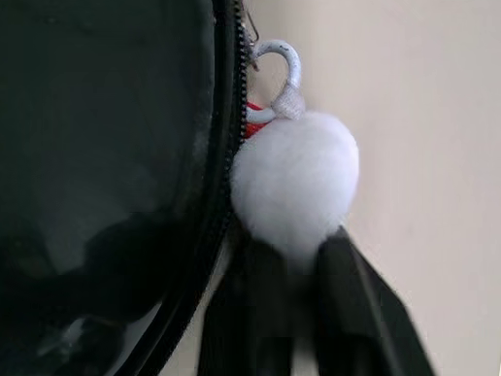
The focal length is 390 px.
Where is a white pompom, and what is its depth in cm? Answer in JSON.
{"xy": [296, 170], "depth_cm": 7.3}
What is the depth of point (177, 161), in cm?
8.4
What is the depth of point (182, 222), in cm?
8.5
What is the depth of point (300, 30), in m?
0.11
